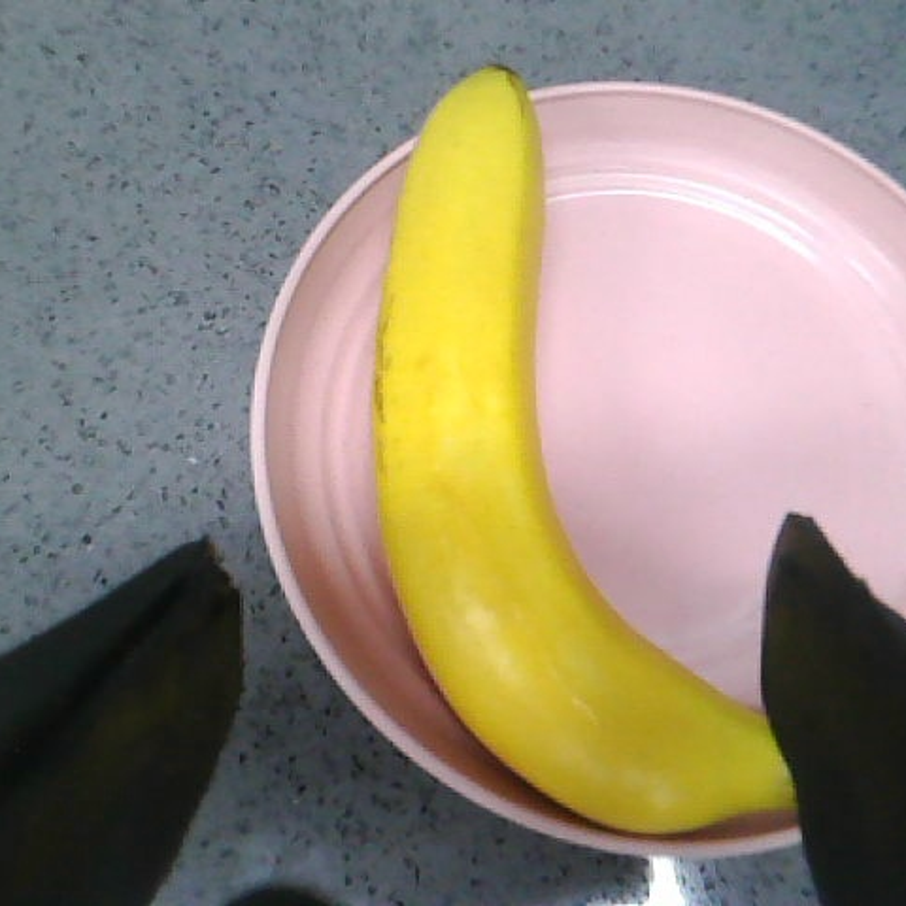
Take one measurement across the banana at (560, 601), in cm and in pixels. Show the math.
Real size ≈ 15.7 cm
Opposite edges: (402, 188), (649, 832)
Apparent size = √((649 − 402)² + (832 − 188)²) = 690 px
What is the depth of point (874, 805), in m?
0.087
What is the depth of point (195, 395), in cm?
24.6
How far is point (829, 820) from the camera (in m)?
0.094
